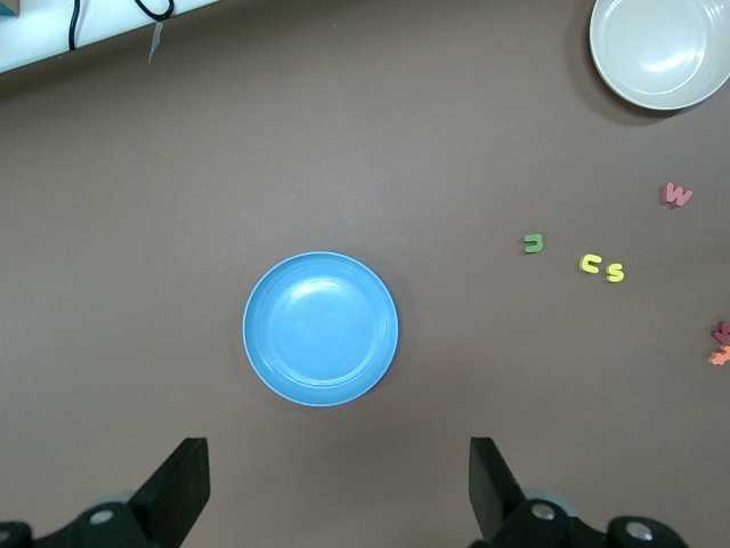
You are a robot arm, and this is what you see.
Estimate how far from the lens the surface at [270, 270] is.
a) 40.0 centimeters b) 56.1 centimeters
b
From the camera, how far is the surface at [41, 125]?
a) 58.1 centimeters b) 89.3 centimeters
a
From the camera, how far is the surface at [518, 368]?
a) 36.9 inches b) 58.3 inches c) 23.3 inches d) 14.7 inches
c
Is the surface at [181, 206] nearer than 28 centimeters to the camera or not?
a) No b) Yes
a
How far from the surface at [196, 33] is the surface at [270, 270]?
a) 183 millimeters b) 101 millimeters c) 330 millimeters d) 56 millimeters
c
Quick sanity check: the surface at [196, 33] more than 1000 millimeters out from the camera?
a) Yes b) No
b
